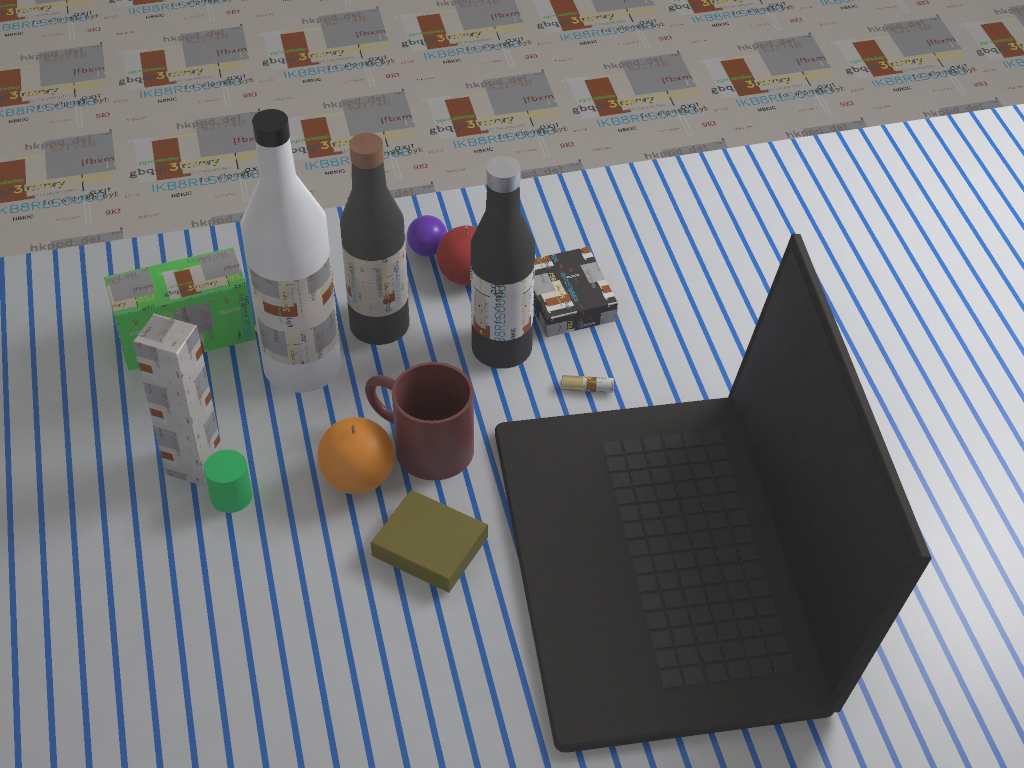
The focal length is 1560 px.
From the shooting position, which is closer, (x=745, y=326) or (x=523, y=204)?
(x=745, y=326)

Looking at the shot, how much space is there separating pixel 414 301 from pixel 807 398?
455mm

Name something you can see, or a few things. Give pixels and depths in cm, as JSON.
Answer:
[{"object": "laptop", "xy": [714, 542], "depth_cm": 137.3}]

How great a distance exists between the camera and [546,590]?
4.393 ft

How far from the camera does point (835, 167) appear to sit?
68.18 inches

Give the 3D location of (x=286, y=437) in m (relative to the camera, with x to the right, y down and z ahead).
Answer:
(-0.212, 0.050, 1.465)

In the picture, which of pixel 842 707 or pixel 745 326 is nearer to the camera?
pixel 842 707

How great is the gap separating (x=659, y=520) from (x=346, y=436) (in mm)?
288

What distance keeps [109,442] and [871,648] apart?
718 millimetres

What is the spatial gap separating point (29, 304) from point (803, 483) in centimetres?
79.6

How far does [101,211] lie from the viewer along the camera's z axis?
2.668 m

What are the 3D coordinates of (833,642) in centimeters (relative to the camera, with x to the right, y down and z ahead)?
(25.9, 20.9, 125.9)

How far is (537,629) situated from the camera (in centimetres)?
131.3

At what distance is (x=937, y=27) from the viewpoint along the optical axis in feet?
9.999

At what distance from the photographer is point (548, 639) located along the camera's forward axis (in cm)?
130.6

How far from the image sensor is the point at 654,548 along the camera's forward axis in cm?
136.8

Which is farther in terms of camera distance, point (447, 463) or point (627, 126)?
point (627, 126)

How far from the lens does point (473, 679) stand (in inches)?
50.93
